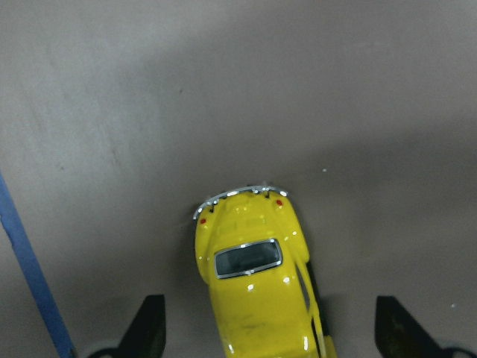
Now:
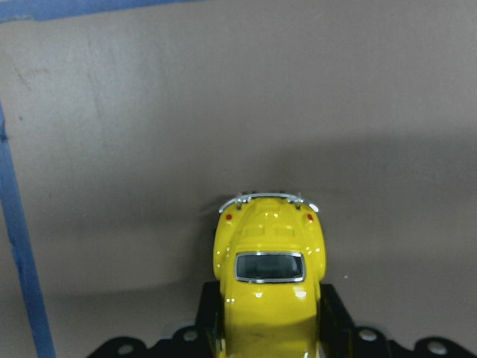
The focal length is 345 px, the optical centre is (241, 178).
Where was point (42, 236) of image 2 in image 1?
[27, 202]
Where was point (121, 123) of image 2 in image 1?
[75, 72]
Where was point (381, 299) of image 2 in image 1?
[366, 186]
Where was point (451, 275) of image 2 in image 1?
[428, 145]
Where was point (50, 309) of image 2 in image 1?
[49, 275]
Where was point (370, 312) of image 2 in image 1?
[358, 204]
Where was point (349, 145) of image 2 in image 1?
[292, 37]
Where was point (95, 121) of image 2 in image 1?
[52, 76]
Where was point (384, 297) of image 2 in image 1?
[368, 183]
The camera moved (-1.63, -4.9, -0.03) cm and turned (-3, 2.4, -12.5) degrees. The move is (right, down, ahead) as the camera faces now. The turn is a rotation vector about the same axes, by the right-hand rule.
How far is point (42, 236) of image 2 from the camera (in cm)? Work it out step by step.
In image 1: (27, 202)
Lens distortion: small
Corrected for the turn = (27, 202) rotated by (3, -2.4, 12.5) degrees = (8, 135)
Disparity in y = 135 - 236 = -101 px
Pixels from centre = 135 - 178 = -43 px
Depth = (focal length * move down - pixels from centre * move ahead) / disparity = (345 * (-4.9) - (-43) * (-0.03)) / (-101) = (-1690.5 - 1.29) / (-101) = -1691.79 / (-101) = 16.8 cm
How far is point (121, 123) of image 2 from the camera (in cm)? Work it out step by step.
In image 1: (75, 72)
Lens distortion: small
Corrected for the turn = (75, 72) rotated by (3, -2.4, 12.5) degrees = (84, 13)
Disparity in y = 13 - 123 = -110 px
Pixels from centre = 13 - 178 = -165 px
Depth = (focal length * move down - pixels from centre * move ahead) / disparity = (345 * (-4.9) - (-165) * (-0.03)) / (-110) = (-1690.5 - 4.95) / (-110) = -1695.45 / (-110) = 15.4 cm
